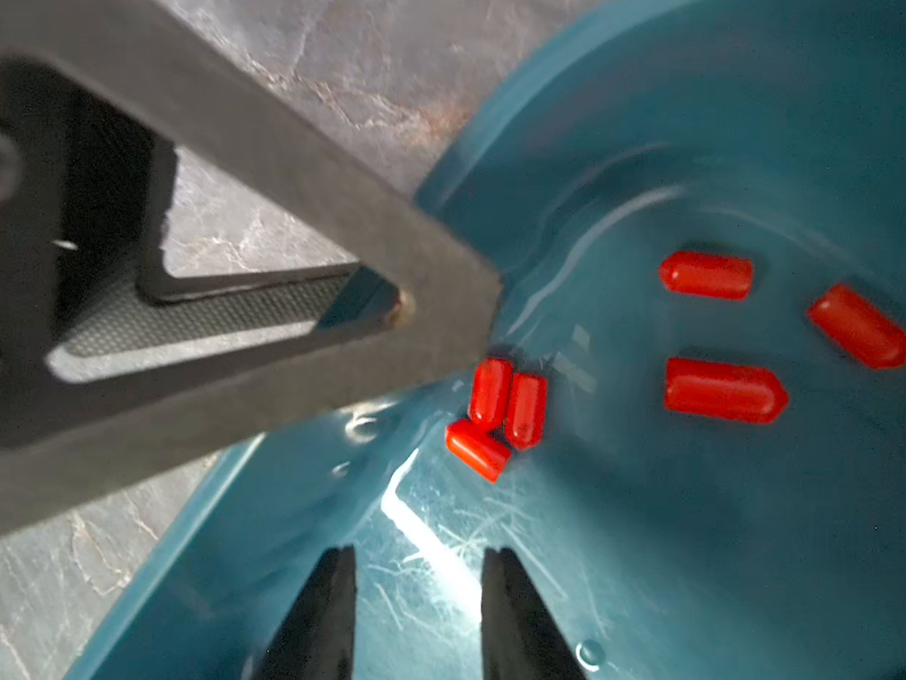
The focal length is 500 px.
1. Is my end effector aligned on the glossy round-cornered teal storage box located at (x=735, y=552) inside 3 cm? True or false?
false
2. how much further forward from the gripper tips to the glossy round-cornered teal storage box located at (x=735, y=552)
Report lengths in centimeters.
roughly 1.6 cm
